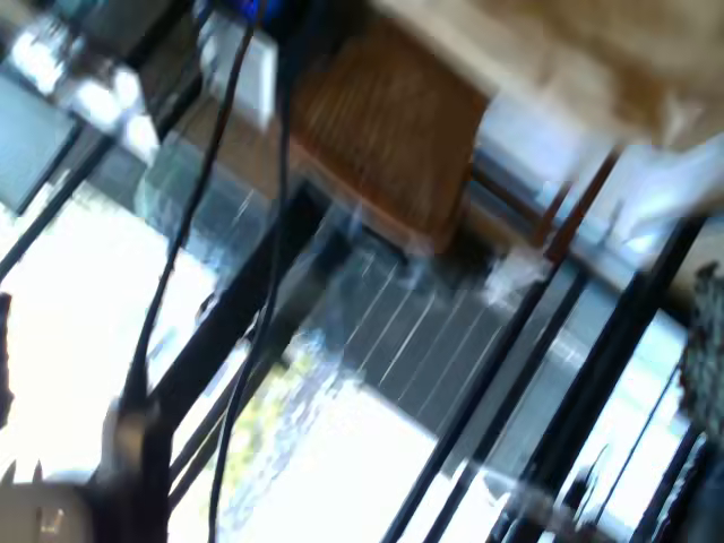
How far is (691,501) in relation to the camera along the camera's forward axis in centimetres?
230.0

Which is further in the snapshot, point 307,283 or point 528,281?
point 307,283

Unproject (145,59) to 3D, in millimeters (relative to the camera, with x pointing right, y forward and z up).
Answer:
(-498, 1616, 504)

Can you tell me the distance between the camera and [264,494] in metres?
3.071

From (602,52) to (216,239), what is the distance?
254.2 cm

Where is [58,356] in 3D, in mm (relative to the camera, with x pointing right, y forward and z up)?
(-1274, 2937, -342)

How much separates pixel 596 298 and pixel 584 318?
0.322 feet

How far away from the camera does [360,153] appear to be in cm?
145.6

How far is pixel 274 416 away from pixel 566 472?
5.042 ft

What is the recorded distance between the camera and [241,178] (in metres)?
2.354

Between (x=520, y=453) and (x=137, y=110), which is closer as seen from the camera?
(x=137, y=110)

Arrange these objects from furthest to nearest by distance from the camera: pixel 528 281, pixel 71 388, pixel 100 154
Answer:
pixel 71 388 → pixel 100 154 → pixel 528 281

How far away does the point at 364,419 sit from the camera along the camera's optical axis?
3168 mm

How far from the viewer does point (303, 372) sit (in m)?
3.115

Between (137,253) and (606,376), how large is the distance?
79.08 inches

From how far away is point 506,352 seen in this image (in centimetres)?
272.2

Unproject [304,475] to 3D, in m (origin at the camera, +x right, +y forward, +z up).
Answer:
(-0.245, 3.100, -0.896)

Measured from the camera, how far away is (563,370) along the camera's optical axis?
275.2 cm

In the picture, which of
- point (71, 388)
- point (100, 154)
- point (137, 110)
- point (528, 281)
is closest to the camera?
point (137, 110)

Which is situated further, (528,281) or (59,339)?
(59,339)

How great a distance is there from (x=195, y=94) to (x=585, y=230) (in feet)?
4.486

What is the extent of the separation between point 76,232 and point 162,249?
35.3cm

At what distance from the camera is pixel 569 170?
201.7 centimetres
